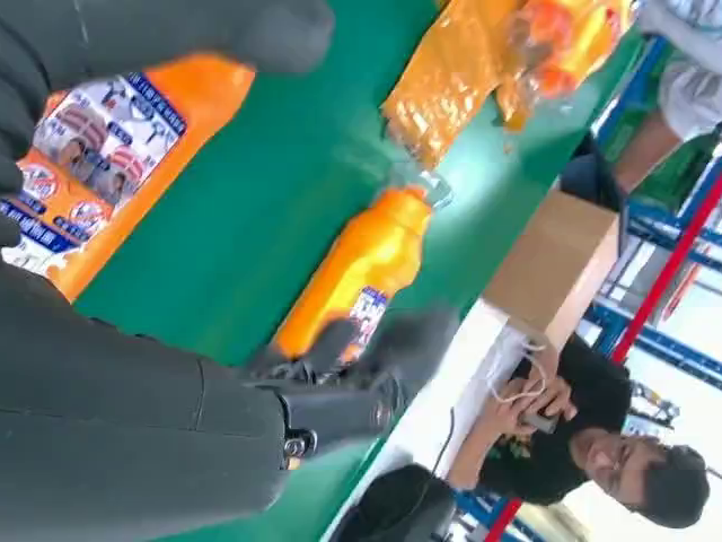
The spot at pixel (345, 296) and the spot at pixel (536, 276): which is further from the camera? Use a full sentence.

Between the spot at pixel (536, 276) and the spot at pixel (345, 296), the one that lies farther from the camera is the spot at pixel (536, 276).

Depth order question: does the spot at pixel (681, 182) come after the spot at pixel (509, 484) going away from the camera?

yes

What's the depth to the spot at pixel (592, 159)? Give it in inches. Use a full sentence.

Measured from the camera, the spot at pixel (592, 159) is 32.5 inches away.

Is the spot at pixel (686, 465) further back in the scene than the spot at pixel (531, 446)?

no

